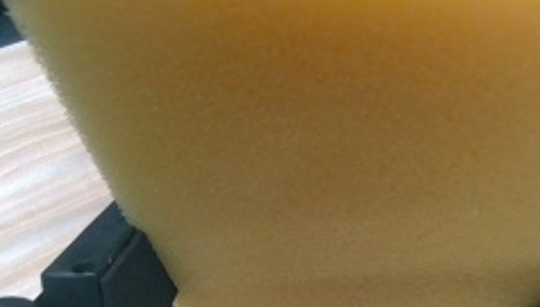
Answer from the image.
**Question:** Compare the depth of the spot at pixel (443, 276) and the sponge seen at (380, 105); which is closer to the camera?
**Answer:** the sponge seen at (380, 105)

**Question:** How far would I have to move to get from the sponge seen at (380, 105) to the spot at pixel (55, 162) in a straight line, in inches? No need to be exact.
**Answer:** 11 inches

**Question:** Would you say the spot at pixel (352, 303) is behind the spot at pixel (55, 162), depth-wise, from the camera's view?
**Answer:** no

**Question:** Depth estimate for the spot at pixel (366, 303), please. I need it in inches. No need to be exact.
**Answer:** 3 inches

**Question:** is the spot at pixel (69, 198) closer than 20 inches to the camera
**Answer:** yes

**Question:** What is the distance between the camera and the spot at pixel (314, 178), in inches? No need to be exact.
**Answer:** 2 inches

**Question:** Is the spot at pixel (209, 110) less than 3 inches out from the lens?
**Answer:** yes

